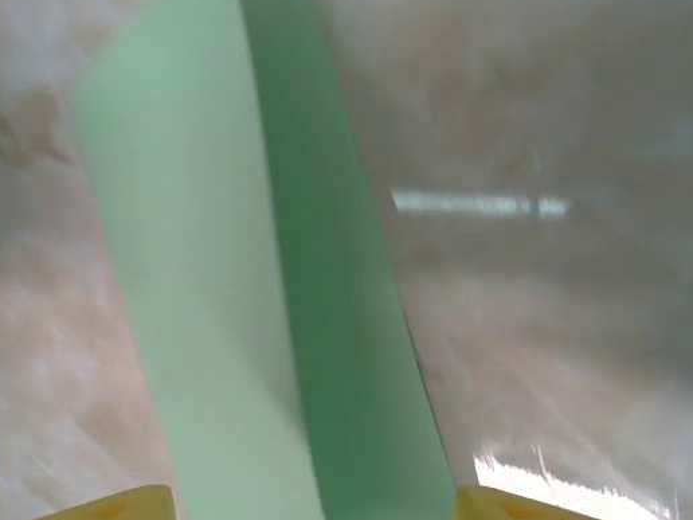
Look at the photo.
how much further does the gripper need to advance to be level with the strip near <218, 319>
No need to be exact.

about 8 centimeters

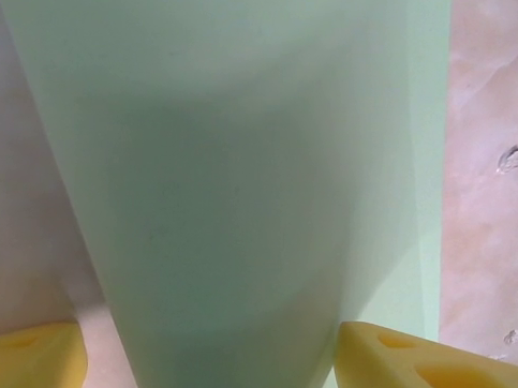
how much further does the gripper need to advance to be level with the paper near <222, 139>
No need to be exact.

about 1 centimeter

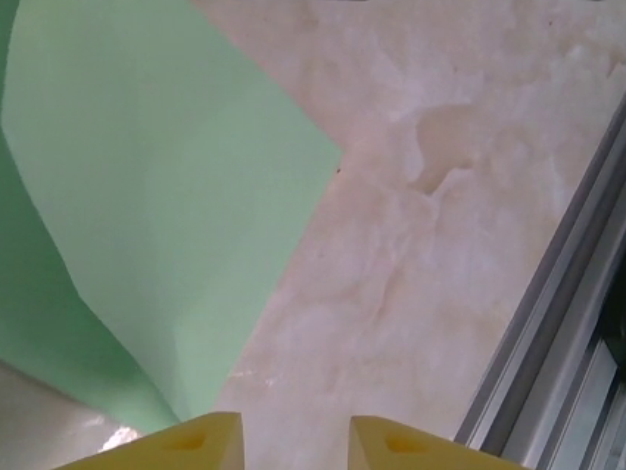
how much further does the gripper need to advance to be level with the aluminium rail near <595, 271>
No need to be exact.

about 17 centimeters

